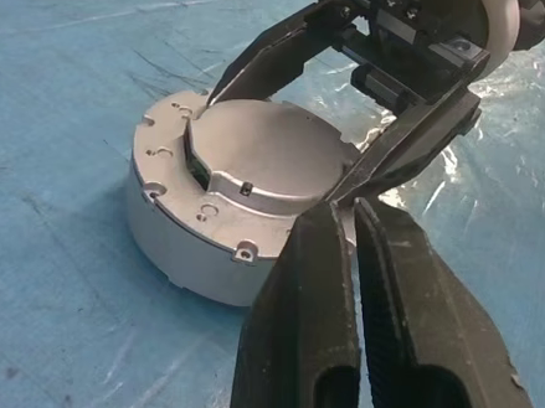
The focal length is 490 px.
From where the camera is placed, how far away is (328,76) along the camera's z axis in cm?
32.8

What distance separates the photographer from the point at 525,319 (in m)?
0.22

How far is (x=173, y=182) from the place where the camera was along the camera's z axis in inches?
6.22

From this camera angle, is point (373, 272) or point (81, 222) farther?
point (81, 222)

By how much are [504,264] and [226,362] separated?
0.16 metres

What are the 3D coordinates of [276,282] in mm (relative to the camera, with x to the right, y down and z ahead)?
(1, 12, 74)

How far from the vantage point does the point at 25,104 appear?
8.50 inches

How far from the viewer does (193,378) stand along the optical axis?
0.506 ft

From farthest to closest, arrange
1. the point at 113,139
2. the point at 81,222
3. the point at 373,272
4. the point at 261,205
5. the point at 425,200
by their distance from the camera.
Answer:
the point at 425,200, the point at 113,139, the point at 81,222, the point at 261,205, the point at 373,272

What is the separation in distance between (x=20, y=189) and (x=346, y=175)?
0.392 feet

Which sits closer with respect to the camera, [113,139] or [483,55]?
[483,55]

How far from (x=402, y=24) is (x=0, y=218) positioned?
0.519ft

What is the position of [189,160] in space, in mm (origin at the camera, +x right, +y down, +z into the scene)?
(-28, -15, 164)

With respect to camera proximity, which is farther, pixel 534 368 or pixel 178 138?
pixel 534 368

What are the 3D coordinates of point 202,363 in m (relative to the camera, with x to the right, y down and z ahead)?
(-0.022, 0.051, 0.158)

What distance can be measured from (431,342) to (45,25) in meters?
0.28

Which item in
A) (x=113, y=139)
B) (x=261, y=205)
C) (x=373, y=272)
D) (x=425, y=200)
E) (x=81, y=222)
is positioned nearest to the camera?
(x=373, y=272)

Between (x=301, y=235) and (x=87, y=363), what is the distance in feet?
0.32

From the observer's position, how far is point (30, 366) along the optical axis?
0.14 m

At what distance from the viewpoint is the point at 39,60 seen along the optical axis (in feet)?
0.79

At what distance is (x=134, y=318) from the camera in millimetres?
161

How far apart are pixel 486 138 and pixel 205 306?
0.26 m

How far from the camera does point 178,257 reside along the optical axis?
0.513 feet
